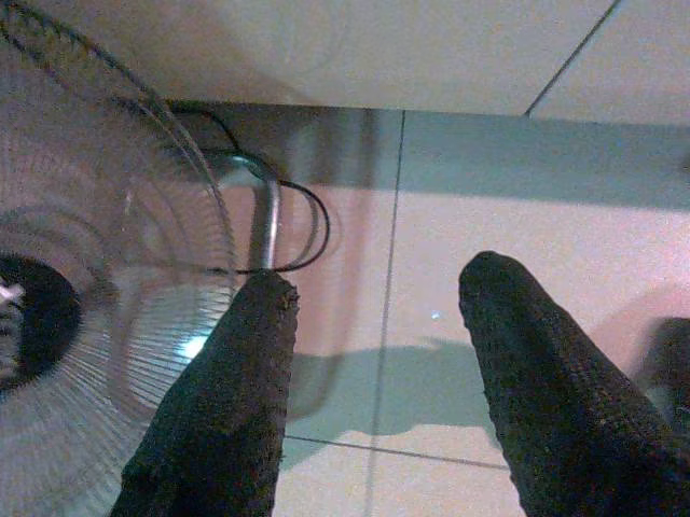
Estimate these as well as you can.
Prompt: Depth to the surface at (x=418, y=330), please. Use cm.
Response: Estimated at 62 centimetres.

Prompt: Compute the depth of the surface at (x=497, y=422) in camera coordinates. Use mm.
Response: Close to 83 millimetres.

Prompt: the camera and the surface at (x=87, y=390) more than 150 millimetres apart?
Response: yes

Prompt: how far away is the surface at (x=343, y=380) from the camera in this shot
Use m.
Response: Its depth is about 0.63 metres.

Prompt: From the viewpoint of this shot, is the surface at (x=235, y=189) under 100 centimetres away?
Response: yes

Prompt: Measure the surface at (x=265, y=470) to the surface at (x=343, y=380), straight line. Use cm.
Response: It's about 58 centimetres.

